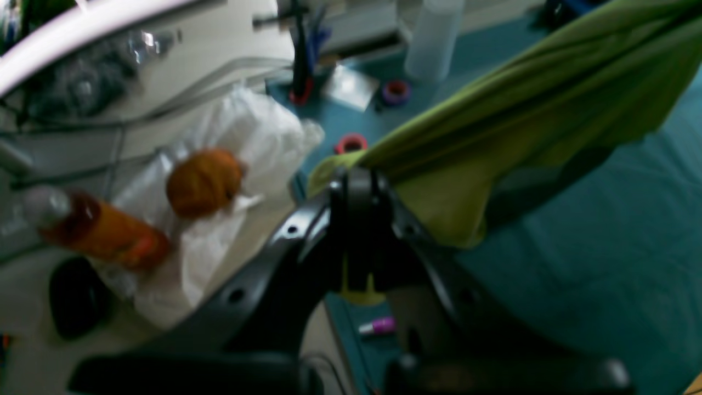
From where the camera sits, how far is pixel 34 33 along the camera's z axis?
313mm

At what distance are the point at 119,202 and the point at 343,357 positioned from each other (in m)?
0.381

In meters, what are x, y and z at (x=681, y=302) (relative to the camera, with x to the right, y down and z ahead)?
(0.431, 0.134, 0.386)

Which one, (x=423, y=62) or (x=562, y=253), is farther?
(x=423, y=62)

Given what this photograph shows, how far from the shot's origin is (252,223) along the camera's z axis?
1.449ft

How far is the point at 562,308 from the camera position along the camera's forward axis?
15.27 inches

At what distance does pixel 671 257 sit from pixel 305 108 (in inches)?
23.35

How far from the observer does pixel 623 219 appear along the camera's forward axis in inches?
17.02

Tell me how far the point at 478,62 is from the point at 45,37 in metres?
0.624

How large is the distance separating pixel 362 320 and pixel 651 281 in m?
0.395

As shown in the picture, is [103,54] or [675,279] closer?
[675,279]

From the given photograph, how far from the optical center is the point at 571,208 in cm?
44.1

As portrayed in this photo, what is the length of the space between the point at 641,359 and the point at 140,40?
3.164ft

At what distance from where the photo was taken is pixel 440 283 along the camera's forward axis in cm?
6.5

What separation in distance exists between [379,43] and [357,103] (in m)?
0.151

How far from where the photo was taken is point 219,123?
44.8 centimetres

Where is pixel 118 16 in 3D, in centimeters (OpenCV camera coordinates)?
(-27.3, -21.2, 33.6)

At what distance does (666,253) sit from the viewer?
41.1cm

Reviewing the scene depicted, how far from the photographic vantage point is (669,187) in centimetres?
44.8

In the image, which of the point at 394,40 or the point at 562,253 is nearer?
the point at 562,253

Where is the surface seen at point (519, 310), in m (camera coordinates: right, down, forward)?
(0.213, 0.144, 0.388)
